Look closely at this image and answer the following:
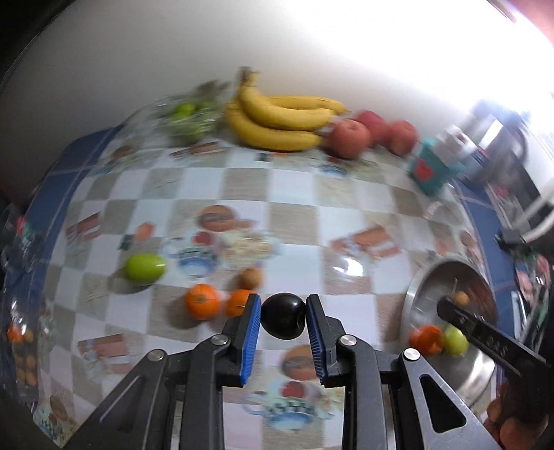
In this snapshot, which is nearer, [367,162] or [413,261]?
[413,261]

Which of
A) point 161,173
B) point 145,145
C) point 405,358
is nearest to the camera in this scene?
point 405,358

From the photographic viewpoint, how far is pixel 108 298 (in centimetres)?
19.9

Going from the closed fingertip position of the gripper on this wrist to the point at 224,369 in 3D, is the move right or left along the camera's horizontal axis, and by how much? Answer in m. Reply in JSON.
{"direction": "left", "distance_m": 0.020}

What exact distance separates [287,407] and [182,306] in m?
0.157

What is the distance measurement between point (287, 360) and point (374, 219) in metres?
0.221

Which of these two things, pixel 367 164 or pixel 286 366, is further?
pixel 367 164

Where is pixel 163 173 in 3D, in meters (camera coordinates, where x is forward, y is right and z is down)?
(0.291, -0.188, -0.112)

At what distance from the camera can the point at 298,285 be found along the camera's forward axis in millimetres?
236

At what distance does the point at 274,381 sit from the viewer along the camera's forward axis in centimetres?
18.5

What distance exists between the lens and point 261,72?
32.2 cm

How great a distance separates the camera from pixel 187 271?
230 millimetres

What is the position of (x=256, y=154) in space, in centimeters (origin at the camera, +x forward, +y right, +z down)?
(32.6, -3.9, -14.7)

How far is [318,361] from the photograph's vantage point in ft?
0.247

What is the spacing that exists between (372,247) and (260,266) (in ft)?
0.490

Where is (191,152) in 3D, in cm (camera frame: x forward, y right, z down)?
(31.9, -15.3, -15.7)

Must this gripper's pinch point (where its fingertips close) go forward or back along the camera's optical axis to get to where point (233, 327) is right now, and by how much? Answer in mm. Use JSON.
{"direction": "back", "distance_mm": 40}

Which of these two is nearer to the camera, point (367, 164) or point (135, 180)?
point (135, 180)

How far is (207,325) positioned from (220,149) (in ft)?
0.918

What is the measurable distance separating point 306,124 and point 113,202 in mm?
340

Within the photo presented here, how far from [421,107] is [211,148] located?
481 mm

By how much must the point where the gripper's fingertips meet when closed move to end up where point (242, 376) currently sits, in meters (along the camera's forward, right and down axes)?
(-0.065, -0.013, 0.013)

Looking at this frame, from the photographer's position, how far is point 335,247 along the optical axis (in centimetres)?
26.3

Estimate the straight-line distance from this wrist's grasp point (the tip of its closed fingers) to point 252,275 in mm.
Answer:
90

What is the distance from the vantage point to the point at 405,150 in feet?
1.171

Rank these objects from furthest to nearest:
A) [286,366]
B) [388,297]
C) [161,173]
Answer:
[161,173]
[388,297]
[286,366]

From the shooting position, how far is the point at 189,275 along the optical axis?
22.9cm
